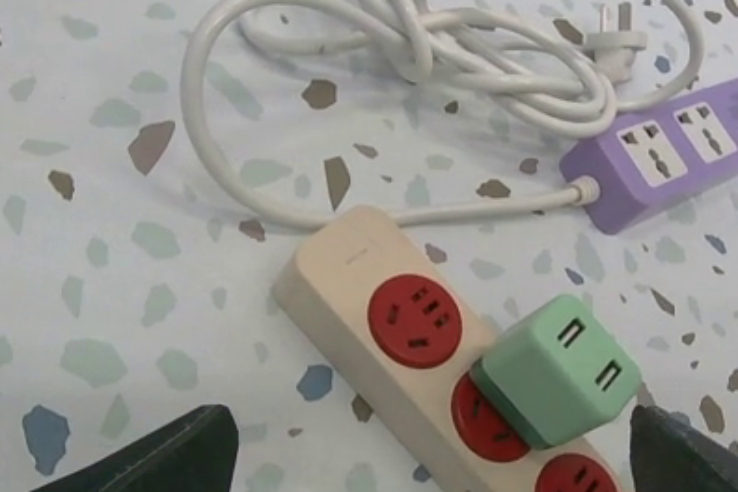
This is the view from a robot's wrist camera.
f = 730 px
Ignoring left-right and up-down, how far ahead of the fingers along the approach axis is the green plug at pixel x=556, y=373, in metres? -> Counting only the direction the gripper points, the green plug at pixel x=556, y=373 is ahead of the jaw tips by 0.053 metres.
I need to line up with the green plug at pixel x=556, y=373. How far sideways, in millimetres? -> The TCP must translate sideways to align with the green plug at pixel x=556, y=373, by 35 millimetres right.
